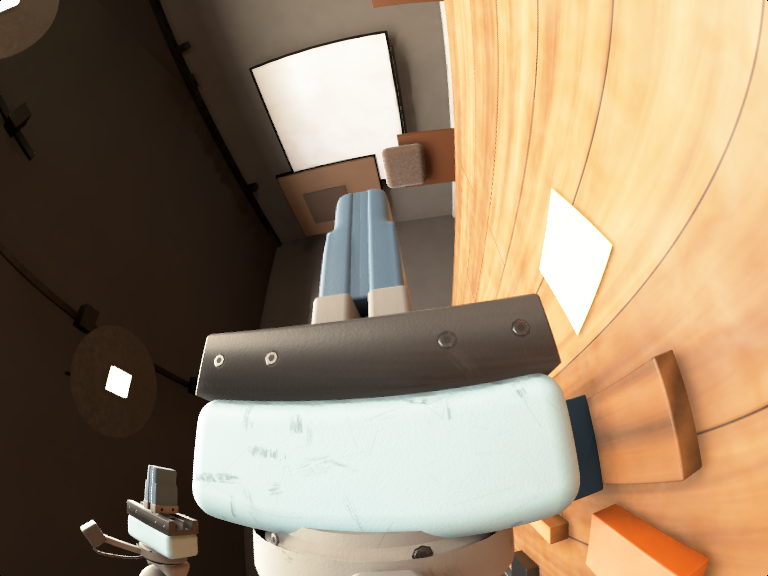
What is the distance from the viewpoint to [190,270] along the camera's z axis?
268.5cm

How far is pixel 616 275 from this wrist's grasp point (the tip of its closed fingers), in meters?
0.22

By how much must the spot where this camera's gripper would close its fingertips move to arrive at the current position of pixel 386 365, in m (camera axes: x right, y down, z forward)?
(0.007, 0.046, -0.066)

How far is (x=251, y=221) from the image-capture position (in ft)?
13.60

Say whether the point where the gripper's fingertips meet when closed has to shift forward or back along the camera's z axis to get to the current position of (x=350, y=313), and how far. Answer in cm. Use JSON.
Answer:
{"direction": "back", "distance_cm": 4.9}

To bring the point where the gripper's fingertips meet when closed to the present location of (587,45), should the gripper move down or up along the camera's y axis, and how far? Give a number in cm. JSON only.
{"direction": "up", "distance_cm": 17.1}

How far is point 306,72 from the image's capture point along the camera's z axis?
255.2 cm

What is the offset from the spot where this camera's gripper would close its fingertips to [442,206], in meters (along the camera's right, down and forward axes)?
(0.969, -1.313, 4.433)

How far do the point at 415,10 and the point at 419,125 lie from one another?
1.56 m

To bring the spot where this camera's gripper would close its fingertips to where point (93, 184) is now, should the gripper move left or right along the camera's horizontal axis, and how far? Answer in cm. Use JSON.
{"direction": "left", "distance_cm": 235.7}

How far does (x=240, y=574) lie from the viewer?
190.3 cm

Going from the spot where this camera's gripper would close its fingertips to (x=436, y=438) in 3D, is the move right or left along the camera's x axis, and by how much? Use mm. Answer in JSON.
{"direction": "right", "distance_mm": 17}

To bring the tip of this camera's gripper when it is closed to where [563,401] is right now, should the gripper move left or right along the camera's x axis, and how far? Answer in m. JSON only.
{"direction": "right", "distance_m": 0.045}

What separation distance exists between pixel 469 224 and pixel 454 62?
441mm

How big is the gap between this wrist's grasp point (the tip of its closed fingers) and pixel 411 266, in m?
4.12

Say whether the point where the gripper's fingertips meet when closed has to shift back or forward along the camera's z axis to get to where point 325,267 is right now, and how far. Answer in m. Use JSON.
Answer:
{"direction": "back", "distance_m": 0.037}

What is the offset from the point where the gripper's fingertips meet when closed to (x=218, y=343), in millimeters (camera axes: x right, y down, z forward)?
(-42, 45, -55)

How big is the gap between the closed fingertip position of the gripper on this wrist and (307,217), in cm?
451.0

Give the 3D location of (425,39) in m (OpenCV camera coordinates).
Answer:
(0.473, -2.830, 2.408)
